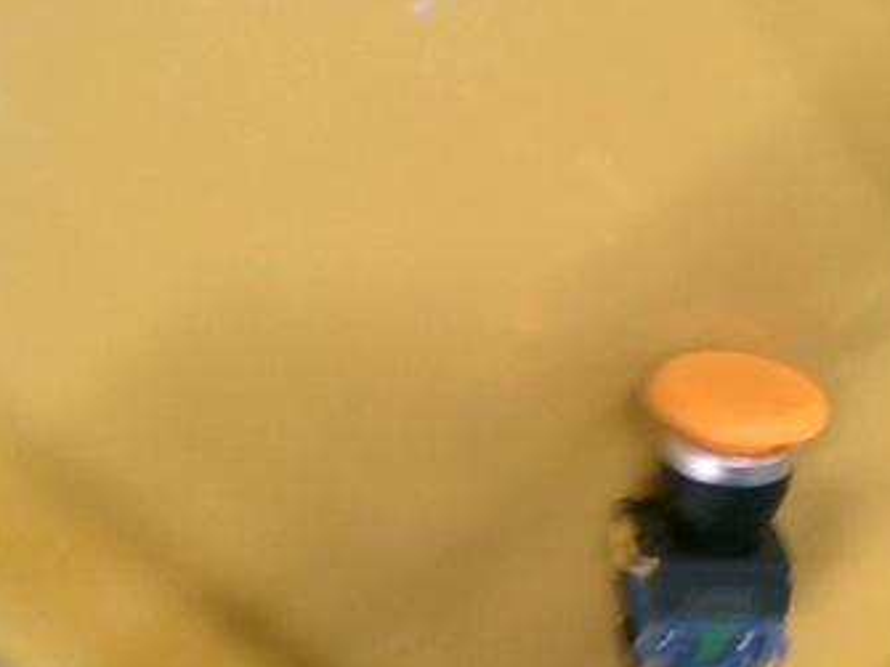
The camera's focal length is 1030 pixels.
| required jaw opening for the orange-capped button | 0.04 meters |
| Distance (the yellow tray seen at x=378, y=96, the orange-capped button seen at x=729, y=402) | 0.10 meters |
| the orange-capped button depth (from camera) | 0.22 meters |
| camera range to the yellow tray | 0.21 meters |
